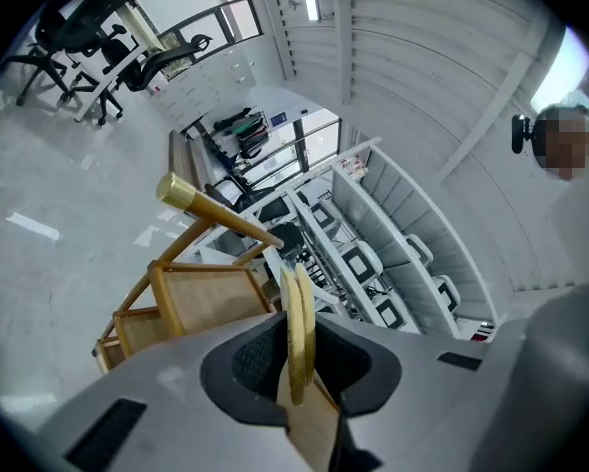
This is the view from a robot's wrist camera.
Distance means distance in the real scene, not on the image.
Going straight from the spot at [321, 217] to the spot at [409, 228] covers ninety-one centimetres.
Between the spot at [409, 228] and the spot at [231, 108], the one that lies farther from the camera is the spot at [231, 108].
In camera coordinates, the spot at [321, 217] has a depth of one hundred twenty-four centimetres.
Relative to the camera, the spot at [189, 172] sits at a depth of one hundred seventy-six centimetres.
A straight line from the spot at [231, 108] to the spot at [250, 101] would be forty-seven centimetres long.
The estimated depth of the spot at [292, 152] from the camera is five hundred eighteen centimetres.
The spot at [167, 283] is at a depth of eighteen centimetres.
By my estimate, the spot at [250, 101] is two hundred seventy-eight centimetres from the camera.
